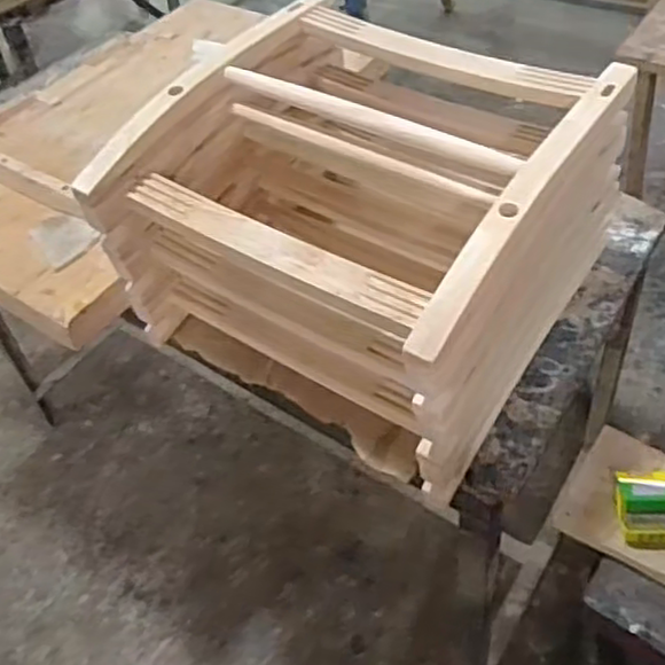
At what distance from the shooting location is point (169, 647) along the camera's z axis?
1588mm

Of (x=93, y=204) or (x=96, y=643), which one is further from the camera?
(x=96, y=643)

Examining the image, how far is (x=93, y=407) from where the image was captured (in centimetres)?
193.8

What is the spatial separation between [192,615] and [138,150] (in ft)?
3.529

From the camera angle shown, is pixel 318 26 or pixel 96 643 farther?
pixel 96 643

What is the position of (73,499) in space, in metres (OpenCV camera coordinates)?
(-0.573, 0.356, 1.796)

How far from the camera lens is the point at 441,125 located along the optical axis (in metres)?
0.981

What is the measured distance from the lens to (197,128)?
908 millimetres

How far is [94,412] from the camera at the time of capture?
6.316ft

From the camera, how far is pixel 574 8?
252.4 centimetres

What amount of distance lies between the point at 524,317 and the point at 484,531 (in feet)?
0.826

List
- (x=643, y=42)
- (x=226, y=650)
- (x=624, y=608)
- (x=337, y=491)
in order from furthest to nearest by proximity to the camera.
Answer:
(x=337, y=491) → (x=226, y=650) → (x=643, y=42) → (x=624, y=608)

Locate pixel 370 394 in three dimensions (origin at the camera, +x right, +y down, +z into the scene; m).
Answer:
(0.044, 0.065, 0.879)

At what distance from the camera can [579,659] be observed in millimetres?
1432

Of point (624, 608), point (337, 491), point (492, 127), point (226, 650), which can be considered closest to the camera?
point (624, 608)

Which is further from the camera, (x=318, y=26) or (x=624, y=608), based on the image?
(x=318, y=26)

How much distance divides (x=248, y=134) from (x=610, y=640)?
108.4cm

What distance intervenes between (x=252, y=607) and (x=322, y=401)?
83.0cm

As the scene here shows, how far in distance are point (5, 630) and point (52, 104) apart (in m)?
1.033

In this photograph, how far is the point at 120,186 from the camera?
0.850 meters

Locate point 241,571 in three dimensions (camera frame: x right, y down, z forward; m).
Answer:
(-0.182, 0.470, 1.643)

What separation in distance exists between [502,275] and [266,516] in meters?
1.131

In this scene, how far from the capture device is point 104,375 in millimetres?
2108
